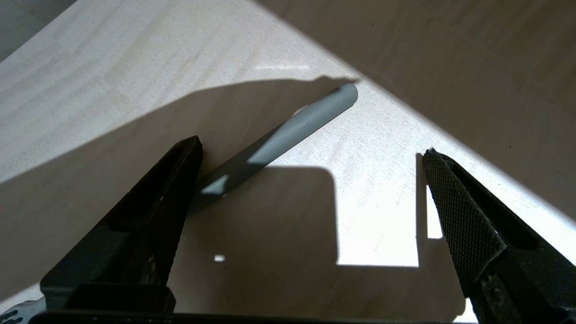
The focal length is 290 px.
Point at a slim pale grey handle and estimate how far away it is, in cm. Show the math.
Pixel: (286, 135)
Endpoints: (264, 135), (278, 156)
Apparent size = √((278 − 264)² + (156 − 135)²) = 25 px
Actual size ≈ 1.1 cm
Depth = focal length × actual size / apparent size = 290 × 1.1 / 25 = 12.8 cm
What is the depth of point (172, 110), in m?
0.13
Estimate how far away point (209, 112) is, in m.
0.13
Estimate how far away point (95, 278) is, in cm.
6.2
